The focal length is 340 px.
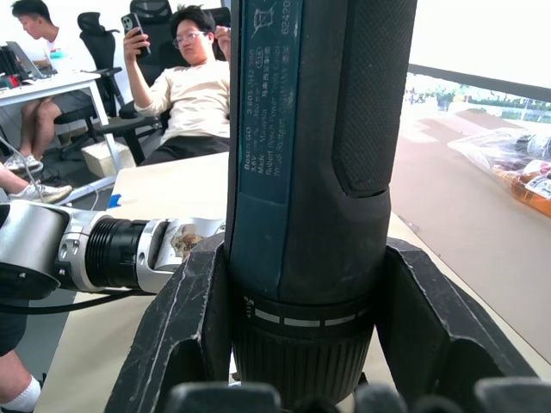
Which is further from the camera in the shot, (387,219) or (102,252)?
(102,252)

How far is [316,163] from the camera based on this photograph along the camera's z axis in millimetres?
63

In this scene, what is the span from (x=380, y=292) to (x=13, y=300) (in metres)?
0.31

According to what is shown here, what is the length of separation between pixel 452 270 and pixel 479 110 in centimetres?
58.7

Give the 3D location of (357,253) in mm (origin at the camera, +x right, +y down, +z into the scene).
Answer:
(17, 10, 70)

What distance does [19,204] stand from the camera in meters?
0.27

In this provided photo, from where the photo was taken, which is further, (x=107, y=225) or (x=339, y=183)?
(x=107, y=225)

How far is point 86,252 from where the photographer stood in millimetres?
259

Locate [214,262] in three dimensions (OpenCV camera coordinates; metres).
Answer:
(-0.013, 0.013, 0.074)

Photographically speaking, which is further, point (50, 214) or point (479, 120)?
point (479, 120)

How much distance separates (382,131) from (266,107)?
0.89 inches

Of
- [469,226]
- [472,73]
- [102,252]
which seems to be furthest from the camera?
[472,73]

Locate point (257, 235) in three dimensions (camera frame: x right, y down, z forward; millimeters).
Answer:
(-4, 7, 70)

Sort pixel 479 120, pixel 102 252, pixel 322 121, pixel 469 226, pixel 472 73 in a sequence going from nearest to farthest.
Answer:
pixel 322 121 → pixel 102 252 → pixel 469 226 → pixel 479 120 → pixel 472 73

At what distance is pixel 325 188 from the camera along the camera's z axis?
64 mm

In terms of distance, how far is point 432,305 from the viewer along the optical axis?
61 millimetres

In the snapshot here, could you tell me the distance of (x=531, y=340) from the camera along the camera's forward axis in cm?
27.4

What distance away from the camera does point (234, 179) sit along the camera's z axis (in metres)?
0.07

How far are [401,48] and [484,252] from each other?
38.0 centimetres

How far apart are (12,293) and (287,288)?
11.32 inches

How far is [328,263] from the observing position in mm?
68

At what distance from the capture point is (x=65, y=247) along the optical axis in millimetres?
260

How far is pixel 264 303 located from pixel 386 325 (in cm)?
3.0
